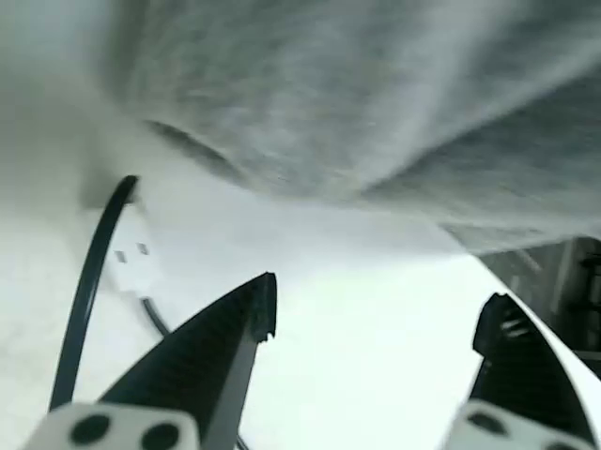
The z-distance from the camera to the small socket @ x=130, y=253 is 10.1 in.
For pixel x=187, y=362 versus pixel x=84, y=170, closer to the camera is pixel x=187, y=362.
From the look of it, pixel x=324, y=252 is 12.6 in from the camera.
The z-distance from the camera to pixel x=165, y=350 is 3.8 in.
Seen from the camera, pixel x=414, y=384 lies at a depth of 13.1 in.
The distance between the lens and pixel x=331, y=235 is 12.8 in.
Relative to the camera, pixel x=440, y=405 sits at a depth of 13.4 in.
